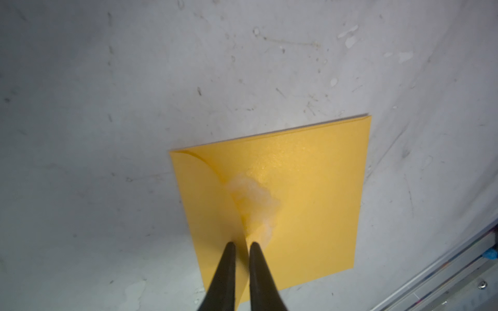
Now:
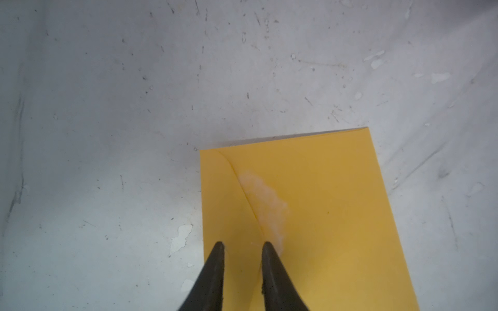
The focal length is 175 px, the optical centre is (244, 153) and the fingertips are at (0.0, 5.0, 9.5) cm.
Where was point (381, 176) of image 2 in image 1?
[364, 167]
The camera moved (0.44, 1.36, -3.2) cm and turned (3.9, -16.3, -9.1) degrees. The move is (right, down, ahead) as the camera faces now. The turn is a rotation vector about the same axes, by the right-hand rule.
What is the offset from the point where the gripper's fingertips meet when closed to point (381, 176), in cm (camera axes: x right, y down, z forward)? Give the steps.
Match in image 1: (364, 167)
Lens distortion: small
Without the rotation = (364, 167) rotated by (-3.9, 16.3, 9.1) degrees = (454, 215)
Parallax in x = 454 - 381 = 73 px
Pixels from centre = 454 - 244 = 210 px
Depth = (focal length * move right - pixels from centre * move ahead) / parallax = (175 * 0.44 - 210 * (-3.2)) / 73 = (77 - (-672)) / 73 = 749 / 73 = 10.3 cm
Right of the camera = (x - centre x) * depth / focal length = (381 - 244) * 10.3 / 175 = 8.1 cm
Down from the camera = (y - centre y) * depth / focal length = (176 - 153) * 10.3 / 175 = 1.4 cm
From the fingertips = (right, down, depth) - fingertips = (8.1, 1.4, 10.3) - (0.0, 5.0, 9.5) = (8.1, -3.6, 0.8) cm
Between the fingers? no
